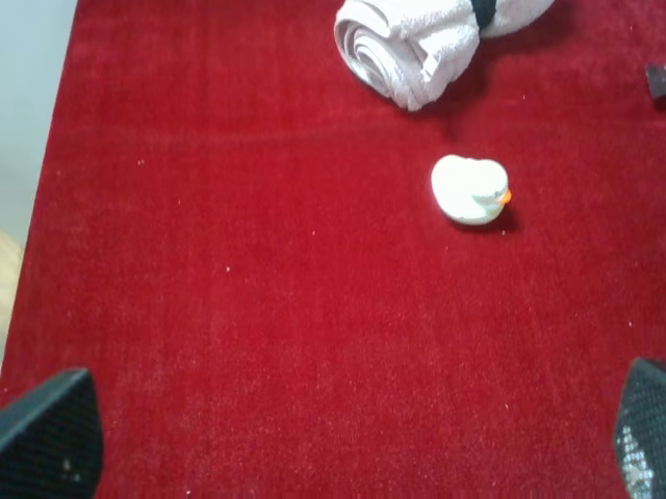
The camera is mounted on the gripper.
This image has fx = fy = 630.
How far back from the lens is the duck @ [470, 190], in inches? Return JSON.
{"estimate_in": 15.6}
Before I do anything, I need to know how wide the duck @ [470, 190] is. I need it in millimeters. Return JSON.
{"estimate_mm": 48}
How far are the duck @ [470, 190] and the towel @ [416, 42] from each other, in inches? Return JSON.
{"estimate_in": 4.1}
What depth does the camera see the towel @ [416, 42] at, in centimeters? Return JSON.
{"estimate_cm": 41.4}
